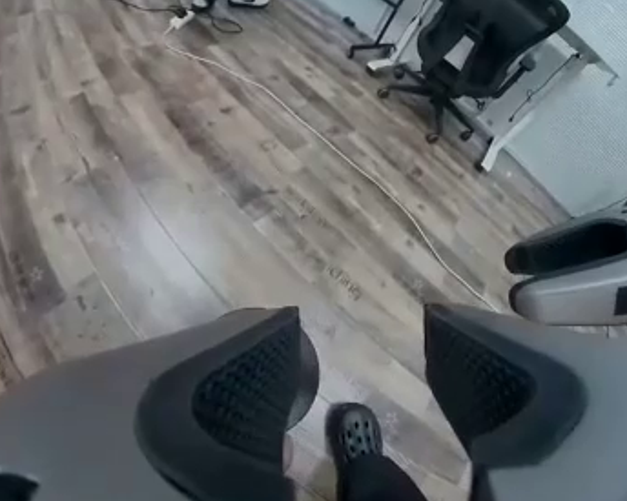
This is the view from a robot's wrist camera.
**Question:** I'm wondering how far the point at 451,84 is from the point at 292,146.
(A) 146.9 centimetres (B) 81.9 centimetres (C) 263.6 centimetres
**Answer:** (B) 81.9 centimetres

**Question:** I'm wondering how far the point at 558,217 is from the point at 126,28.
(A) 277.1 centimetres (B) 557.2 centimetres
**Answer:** (A) 277.1 centimetres

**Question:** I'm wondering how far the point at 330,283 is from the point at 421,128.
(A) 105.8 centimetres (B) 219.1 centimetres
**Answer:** (A) 105.8 centimetres

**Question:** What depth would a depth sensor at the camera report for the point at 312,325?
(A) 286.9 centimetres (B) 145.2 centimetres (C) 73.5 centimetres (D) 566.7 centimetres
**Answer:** (C) 73.5 centimetres

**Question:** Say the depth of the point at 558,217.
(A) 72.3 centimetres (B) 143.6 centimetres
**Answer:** (B) 143.6 centimetres

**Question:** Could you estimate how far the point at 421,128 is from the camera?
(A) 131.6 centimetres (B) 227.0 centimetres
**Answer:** (A) 131.6 centimetres

